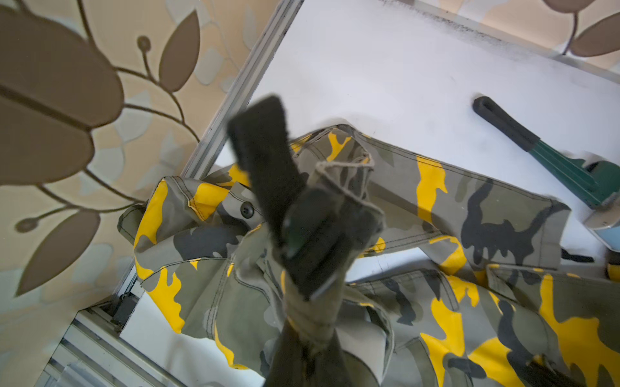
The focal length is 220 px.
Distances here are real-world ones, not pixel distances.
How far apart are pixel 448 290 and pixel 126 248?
0.511 metres

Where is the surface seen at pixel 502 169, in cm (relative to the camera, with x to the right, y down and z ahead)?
(30.2, -3.6, 34.3)

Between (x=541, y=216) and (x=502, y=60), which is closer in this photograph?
(x=541, y=216)

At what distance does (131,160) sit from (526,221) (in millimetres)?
584

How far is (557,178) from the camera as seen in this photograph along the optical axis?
13.10 inches

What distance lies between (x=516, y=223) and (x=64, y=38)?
0.576 m

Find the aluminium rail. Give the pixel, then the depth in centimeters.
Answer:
(231, 100), 43.3 centimeters

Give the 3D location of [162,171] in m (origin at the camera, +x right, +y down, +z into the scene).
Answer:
(-0.257, -0.036, 0.375)

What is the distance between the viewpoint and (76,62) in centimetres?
21.4

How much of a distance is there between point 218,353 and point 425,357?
0.290 metres

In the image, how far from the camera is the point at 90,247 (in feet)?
1.026

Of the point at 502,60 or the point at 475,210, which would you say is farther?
the point at 502,60

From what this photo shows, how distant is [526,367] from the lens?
0.892ft

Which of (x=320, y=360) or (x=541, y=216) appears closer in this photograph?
(x=320, y=360)

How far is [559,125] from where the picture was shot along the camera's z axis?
34.9cm

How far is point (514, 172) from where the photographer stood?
34.1cm

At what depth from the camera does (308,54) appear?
1.301 feet

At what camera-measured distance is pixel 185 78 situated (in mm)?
338
